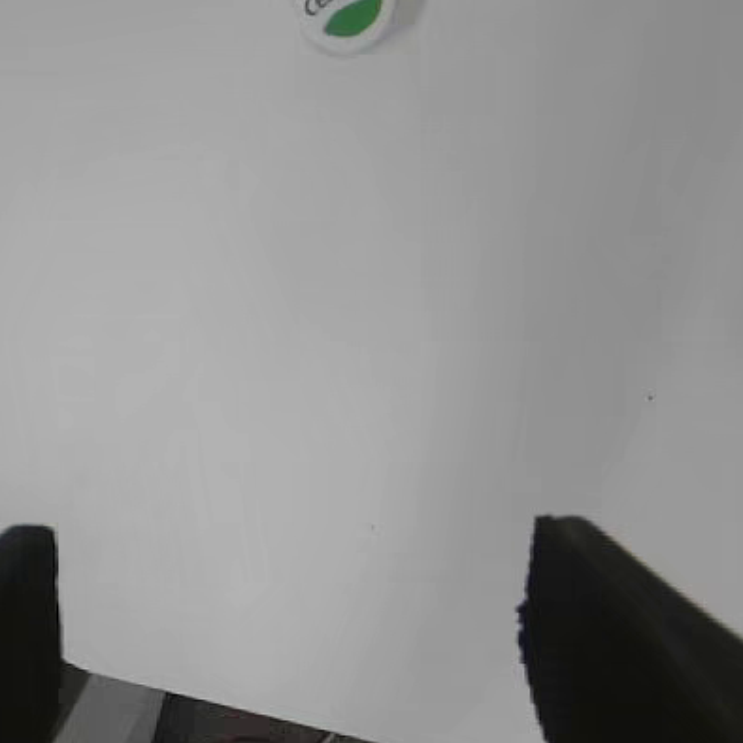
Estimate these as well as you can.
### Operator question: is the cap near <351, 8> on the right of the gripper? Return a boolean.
True

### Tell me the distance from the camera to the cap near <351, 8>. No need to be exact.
27 centimeters

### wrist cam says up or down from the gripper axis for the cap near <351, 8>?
Up

